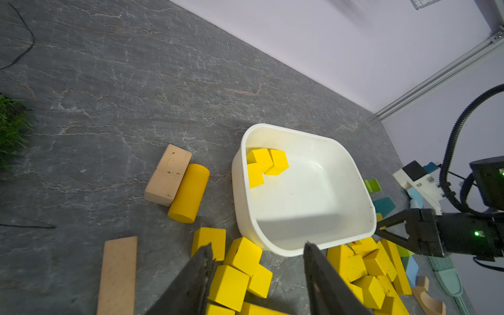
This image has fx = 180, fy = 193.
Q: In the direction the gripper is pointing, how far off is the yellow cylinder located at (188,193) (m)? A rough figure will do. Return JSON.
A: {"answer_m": 0.10}
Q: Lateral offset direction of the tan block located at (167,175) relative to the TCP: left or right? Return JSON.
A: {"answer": "left"}
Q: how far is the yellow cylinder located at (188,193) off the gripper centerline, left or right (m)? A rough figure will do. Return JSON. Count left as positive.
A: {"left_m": 0.07}
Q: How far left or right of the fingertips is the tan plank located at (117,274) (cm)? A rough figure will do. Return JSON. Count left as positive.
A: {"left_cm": 12}
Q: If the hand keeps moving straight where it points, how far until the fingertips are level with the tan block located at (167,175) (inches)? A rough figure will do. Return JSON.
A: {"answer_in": 4}
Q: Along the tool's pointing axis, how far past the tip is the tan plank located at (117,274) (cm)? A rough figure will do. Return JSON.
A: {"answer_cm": 3}
